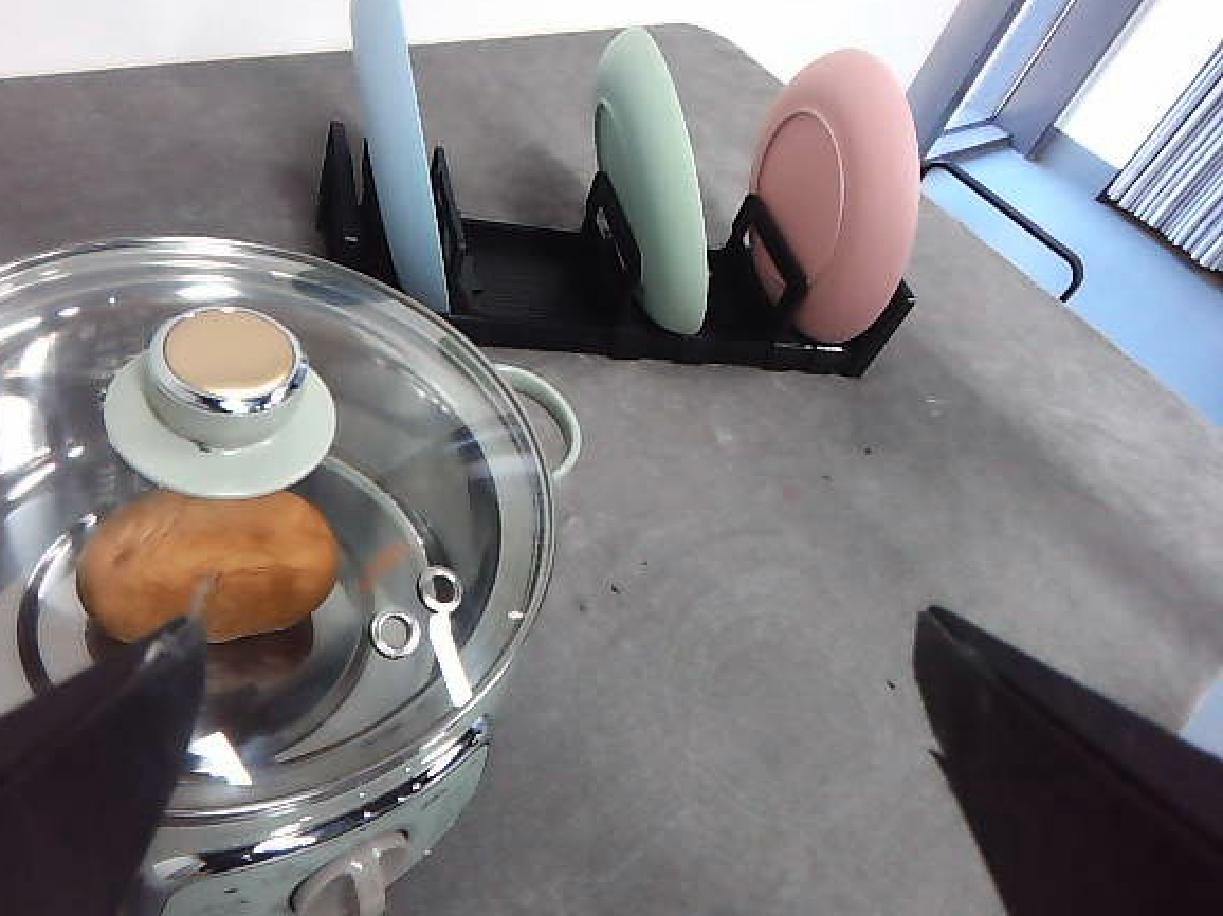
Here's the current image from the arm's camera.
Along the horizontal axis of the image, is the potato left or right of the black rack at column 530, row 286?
left
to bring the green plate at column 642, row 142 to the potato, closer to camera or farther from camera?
closer
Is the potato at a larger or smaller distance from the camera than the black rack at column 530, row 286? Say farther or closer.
closer
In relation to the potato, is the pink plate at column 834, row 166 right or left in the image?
right
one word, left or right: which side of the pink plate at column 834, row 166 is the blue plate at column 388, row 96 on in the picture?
left
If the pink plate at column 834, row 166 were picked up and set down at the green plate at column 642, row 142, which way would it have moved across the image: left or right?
left
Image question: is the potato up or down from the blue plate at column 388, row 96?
down
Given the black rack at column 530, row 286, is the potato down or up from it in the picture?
down
